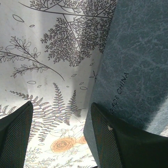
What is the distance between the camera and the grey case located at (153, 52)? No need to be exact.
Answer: 8 centimetres or so.
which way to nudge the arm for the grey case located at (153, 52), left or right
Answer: Should be right.
